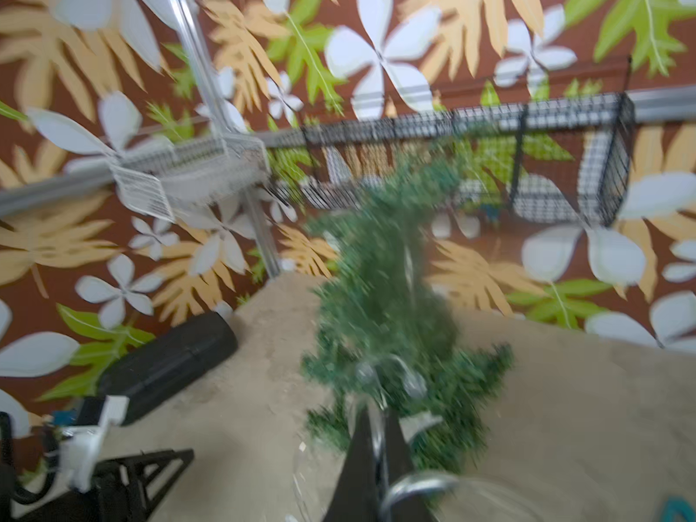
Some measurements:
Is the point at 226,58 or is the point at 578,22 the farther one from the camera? point at 226,58
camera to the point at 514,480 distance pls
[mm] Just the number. 378
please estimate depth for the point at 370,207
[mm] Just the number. 199
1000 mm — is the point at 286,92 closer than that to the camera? Yes
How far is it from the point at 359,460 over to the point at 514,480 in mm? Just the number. 445
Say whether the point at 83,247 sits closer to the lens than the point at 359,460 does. No
